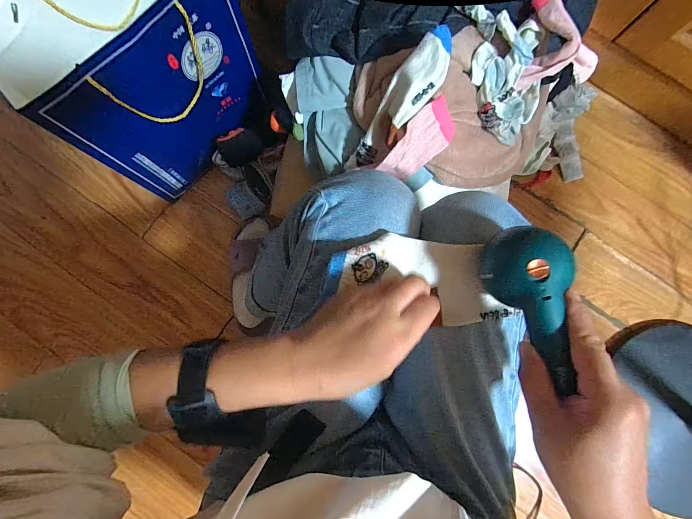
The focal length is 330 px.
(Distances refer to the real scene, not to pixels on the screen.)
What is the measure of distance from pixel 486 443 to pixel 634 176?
31.96 inches

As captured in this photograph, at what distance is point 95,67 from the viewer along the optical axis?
0.404m

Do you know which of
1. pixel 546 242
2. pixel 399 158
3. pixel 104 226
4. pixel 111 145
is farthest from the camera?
pixel 104 226

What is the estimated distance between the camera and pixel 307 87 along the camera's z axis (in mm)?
502

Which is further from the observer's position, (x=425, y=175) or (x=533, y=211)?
(x=533, y=211)

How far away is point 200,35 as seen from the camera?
1.596 feet

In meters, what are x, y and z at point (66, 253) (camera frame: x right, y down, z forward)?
(-0.606, -0.013, 0.709)

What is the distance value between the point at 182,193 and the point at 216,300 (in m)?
0.246

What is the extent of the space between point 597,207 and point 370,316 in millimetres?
797

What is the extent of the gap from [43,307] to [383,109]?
805mm

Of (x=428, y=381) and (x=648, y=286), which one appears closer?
(x=428, y=381)

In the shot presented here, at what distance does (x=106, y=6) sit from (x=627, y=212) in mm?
1080

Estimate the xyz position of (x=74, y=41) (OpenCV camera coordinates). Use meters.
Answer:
(-0.395, -0.317, 0.476)

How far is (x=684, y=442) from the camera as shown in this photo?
2.166 feet

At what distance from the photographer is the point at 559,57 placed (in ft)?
1.501

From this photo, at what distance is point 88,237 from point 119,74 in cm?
43.8

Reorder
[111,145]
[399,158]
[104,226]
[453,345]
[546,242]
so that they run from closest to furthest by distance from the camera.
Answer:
1. [546,242]
2. [453,345]
3. [399,158]
4. [111,145]
5. [104,226]

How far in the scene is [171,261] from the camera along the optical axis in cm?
72.0

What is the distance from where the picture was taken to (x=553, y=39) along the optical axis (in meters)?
0.482

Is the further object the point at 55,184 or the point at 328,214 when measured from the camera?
the point at 55,184

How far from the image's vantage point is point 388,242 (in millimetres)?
311

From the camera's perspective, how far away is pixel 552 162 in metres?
0.719

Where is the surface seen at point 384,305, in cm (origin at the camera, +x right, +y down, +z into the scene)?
(2.9, 3.4, 24.3)
